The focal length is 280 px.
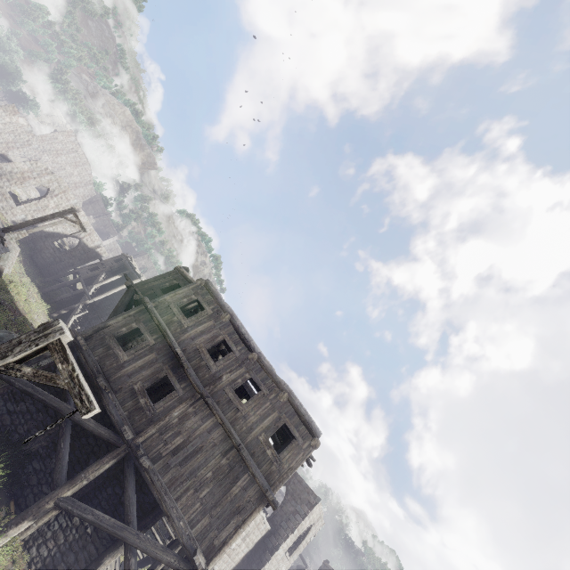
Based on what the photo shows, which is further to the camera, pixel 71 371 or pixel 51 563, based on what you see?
pixel 51 563

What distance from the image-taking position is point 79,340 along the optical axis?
10773mm

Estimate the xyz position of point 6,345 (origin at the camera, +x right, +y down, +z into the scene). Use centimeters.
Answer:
(-393, 85, 402)

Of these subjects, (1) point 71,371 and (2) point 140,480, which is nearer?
(1) point 71,371

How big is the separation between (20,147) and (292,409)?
5324cm

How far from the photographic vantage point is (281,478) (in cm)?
1092

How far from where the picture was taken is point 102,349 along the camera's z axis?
11266 millimetres

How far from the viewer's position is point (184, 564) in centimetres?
909

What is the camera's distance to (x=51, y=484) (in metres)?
10.6

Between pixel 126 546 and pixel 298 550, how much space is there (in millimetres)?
24463

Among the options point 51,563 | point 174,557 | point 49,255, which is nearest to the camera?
point 174,557

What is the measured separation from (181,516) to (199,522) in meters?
0.67

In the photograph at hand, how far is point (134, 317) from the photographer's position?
40.0 feet

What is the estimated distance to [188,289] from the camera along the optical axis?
1358cm

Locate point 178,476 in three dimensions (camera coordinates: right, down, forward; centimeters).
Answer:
(-376, 678, 1006)

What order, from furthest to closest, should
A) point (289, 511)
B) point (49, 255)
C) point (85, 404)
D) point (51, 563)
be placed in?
point (49, 255) → point (289, 511) → point (51, 563) → point (85, 404)

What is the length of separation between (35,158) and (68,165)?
14.8 ft

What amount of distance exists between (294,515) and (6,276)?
99.4ft

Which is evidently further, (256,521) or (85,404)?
(256,521)

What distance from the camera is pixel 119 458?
388 inches

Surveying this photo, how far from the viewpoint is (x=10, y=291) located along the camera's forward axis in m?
21.4

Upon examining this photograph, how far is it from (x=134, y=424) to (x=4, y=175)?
39.1 m

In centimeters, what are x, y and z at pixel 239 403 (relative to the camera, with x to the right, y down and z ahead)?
(-189, 487, 1176)
